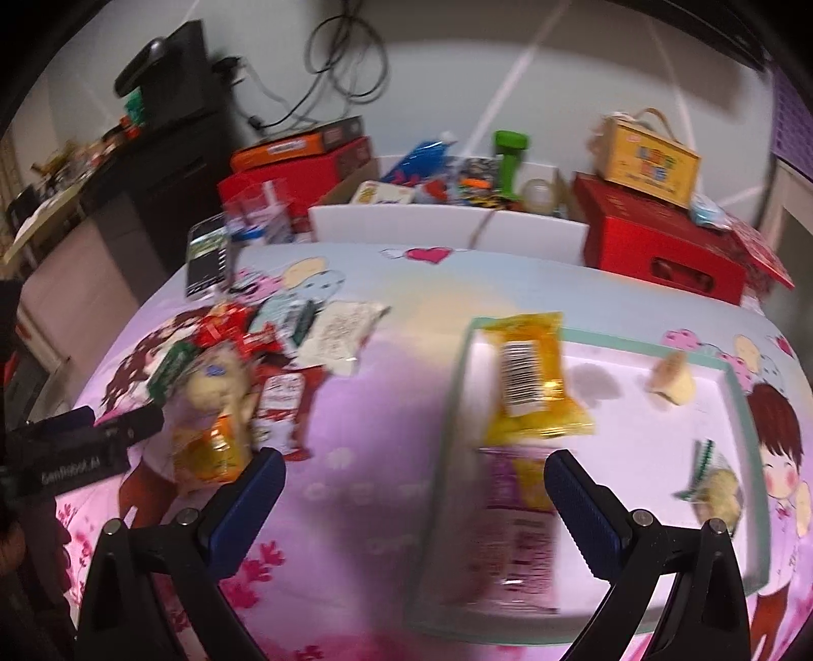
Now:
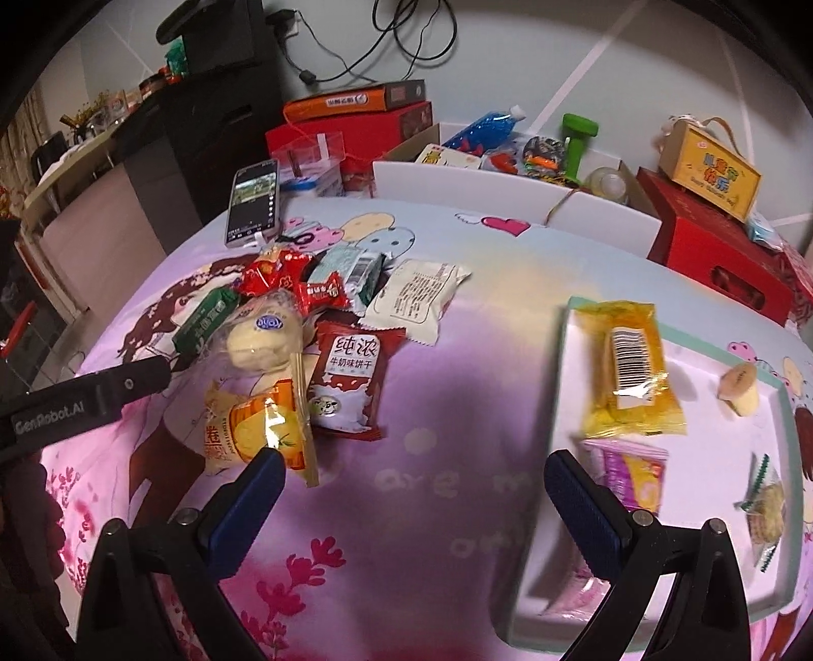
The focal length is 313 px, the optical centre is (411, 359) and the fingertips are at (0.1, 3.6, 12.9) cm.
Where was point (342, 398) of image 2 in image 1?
[273, 427]
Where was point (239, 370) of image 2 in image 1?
[197, 411]
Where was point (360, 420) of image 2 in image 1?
[287, 444]
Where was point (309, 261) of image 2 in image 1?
[247, 313]
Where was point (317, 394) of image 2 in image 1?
[254, 425]
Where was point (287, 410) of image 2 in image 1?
[229, 439]
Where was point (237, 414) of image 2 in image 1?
[194, 445]
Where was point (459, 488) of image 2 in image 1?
[373, 496]
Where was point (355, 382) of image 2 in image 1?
[284, 413]
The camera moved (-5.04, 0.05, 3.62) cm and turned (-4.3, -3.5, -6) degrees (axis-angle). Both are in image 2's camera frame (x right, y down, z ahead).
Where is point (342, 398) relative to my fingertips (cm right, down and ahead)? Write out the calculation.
Same point in image 1: (273, 427)
Lens distortion: too large to triangulate
Depth by eye ≈ 18.2 cm
Right of the camera = (x - centre x) * depth / focal length = (342 - 411) * 18.2 / 313 = -4.0 cm
Down from the camera = (y - centre y) * depth / focal length = (398 - 359) * 18.2 / 313 = 2.3 cm
From the fingertips = (right, down, depth) - fingertips = (-4.0, 2.3, 18.2) - (0.1, 3.6, 12.9) = (-4.1, -1.3, 5.3) cm
Between the fingers? no
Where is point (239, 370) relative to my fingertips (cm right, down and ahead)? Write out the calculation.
Same point in image 1: (197, 411)
Lens distortion: too large to triangulate
Depth by eye ≈ 20.7 cm
Right of the camera ≈ -12.8 cm
Down from the camera ≈ 0.8 cm
From the fingertips = (right, down, depth) - fingertips = (-12.8, 0.8, 20.7) - (0.1, 3.6, 12.9) = (-12.9, -2.8, 7.8) cm
Between the fingers? no
